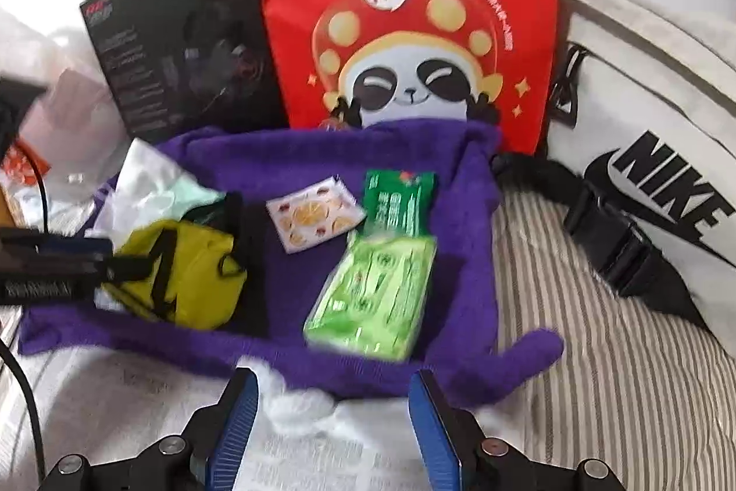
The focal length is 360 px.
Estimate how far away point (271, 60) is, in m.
0.264
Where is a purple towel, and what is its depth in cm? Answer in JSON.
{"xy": [260, 164], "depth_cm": 31.5}
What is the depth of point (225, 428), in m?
0.083
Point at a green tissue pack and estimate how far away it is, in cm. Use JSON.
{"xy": [370, 306], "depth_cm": 17.0}
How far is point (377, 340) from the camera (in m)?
0.163
